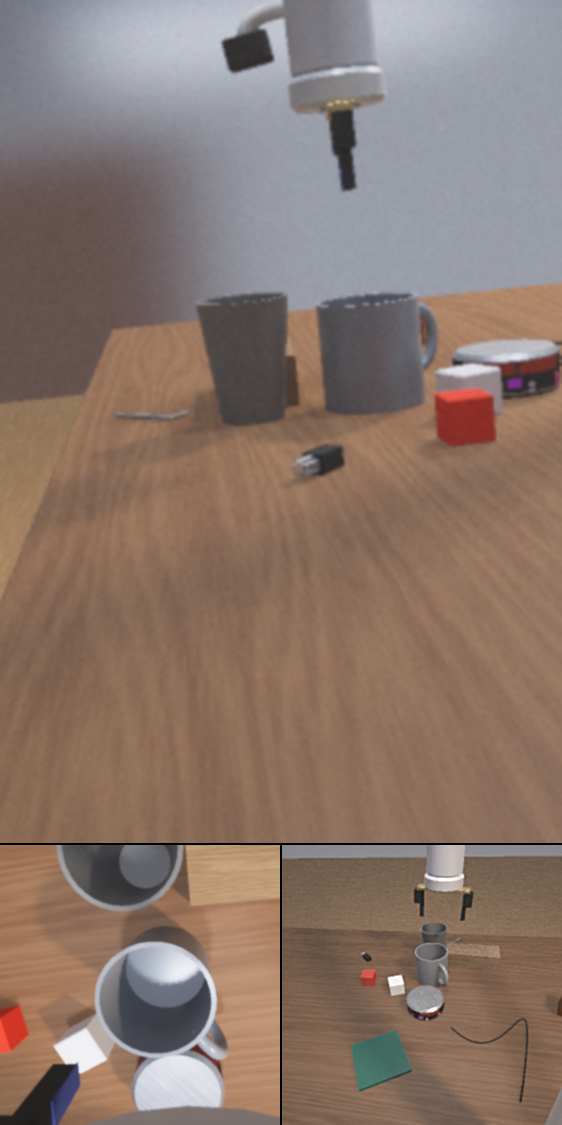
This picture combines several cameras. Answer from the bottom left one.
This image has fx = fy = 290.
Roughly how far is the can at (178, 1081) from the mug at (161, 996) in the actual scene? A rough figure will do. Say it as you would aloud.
eight centimetres
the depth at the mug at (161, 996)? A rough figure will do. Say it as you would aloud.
twenty-eight centimetres
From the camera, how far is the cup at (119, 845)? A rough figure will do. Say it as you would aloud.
twenty-four centimetres
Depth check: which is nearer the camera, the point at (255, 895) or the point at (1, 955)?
the point at (255, 895)
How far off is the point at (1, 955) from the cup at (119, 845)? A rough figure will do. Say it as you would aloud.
sixteen centimetres
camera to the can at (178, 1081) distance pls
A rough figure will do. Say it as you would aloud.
twenty-seven centimetres
